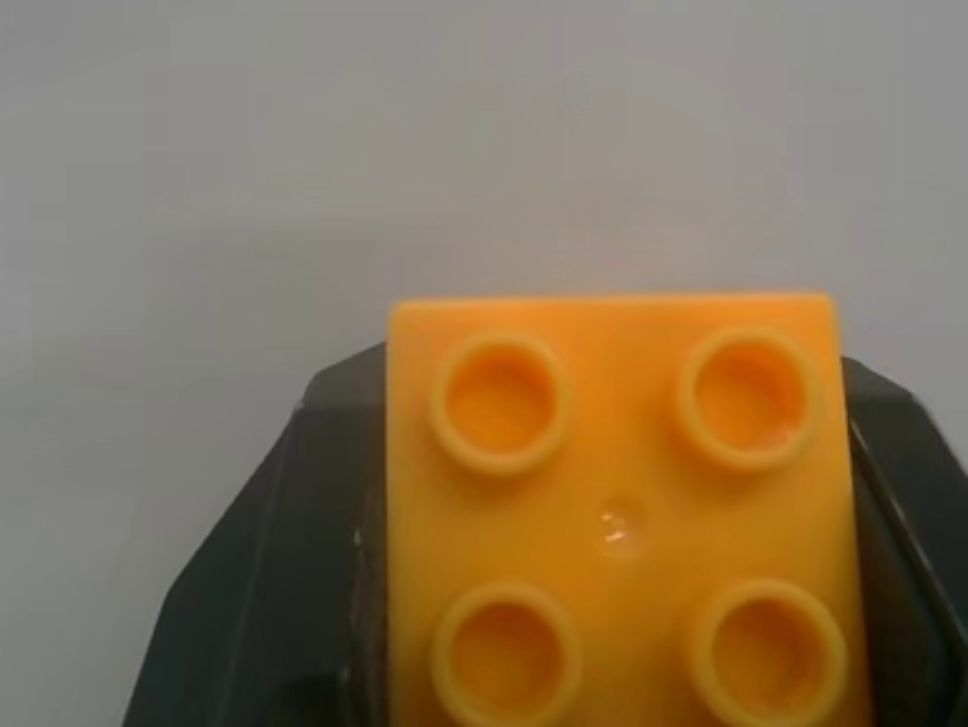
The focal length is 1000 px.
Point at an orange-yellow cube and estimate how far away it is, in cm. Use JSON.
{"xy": [624, 589], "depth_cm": 6.9}
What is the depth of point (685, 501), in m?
0.071
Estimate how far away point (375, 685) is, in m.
0.066
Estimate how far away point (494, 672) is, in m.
0.068
